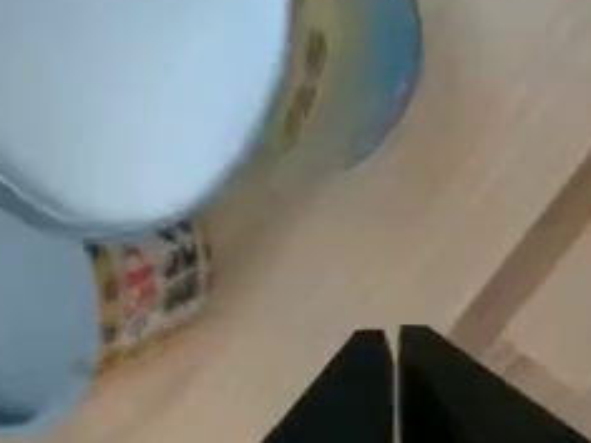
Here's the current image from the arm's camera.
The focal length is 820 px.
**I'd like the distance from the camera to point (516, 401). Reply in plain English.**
It's 8.2 cm away.

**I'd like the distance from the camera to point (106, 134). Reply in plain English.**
It's 12.1 cm away.

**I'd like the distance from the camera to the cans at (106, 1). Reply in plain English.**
It's 11.8 cm away.

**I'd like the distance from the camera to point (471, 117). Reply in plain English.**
It's 19.7 cm away.

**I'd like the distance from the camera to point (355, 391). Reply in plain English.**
It's 8.4 cm away.

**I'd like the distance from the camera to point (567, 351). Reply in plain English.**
It's 34.0 cm away.

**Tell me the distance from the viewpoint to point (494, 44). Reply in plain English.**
It's 19.3 cm away.

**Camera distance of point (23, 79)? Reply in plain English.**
Estimated at 12.4 cm.

